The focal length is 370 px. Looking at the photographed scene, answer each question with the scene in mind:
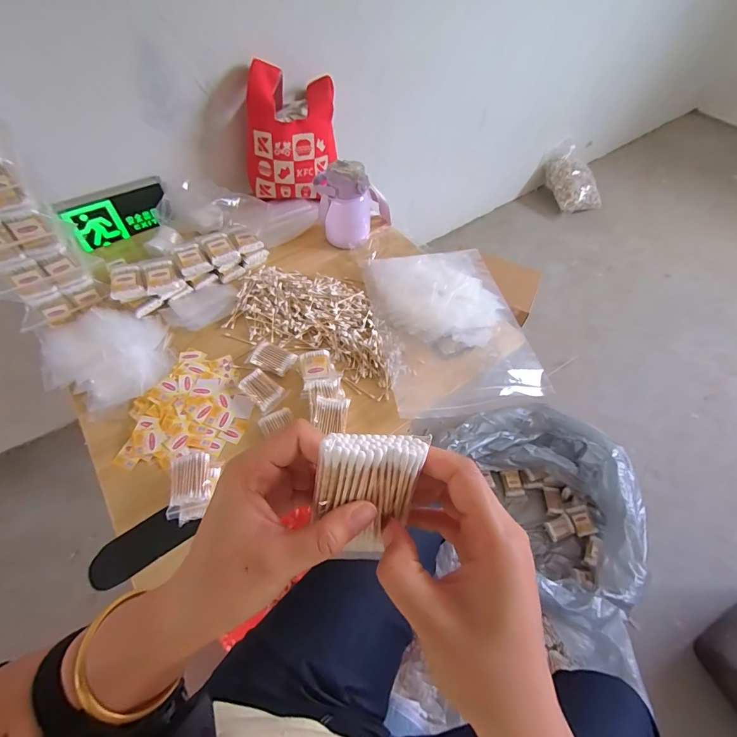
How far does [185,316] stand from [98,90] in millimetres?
536

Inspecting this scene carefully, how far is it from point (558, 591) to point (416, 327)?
660 mm

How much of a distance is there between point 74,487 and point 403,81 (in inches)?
60.55

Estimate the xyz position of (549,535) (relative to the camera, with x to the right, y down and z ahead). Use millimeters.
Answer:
(481, 445, 989)

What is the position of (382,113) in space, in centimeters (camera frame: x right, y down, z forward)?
(4.5, -80.8, 118.0)

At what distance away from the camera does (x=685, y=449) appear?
1.099 meters

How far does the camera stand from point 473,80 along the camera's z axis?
4.237 feet

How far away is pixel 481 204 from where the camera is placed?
5.697ft

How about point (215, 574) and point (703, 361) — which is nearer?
point (215, 574)

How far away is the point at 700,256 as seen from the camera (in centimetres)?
171.4

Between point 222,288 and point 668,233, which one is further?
point 668,233

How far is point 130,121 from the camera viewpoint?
871mm

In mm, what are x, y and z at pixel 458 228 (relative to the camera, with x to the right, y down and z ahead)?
(420, -653, 1731)

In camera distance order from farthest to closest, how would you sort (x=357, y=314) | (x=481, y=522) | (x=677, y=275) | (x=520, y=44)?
(x=677, y=275)
(x=520, y=44)
(x=357, y=314)
(x=481, y=522)

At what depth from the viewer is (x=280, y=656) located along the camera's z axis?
1.351 feet

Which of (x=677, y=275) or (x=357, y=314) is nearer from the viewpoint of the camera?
(x=357, y=314)

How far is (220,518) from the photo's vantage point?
0.196 meters

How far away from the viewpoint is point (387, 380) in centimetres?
66.9

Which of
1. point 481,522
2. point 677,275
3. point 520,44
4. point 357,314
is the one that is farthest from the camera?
point 677,275

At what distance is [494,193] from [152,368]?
5.482ft

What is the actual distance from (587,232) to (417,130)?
100.1 cm

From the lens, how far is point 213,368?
2.237 ft

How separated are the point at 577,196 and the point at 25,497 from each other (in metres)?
2.365
